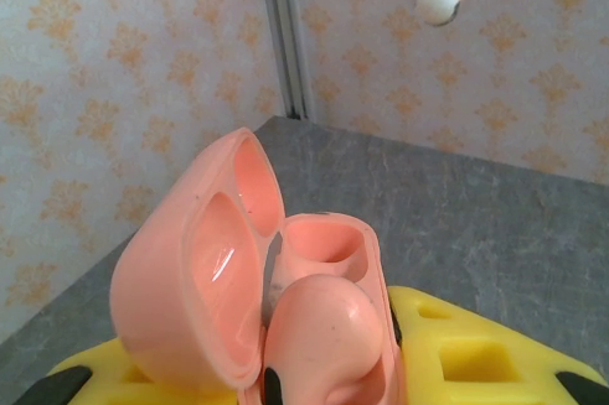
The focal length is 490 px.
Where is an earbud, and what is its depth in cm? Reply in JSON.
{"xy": [324, 341], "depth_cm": 5.9}
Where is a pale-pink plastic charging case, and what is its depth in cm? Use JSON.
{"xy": [186, 285], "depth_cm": 5.1}
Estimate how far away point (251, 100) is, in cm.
78.7
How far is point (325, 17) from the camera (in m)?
0.762
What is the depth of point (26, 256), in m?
0.513
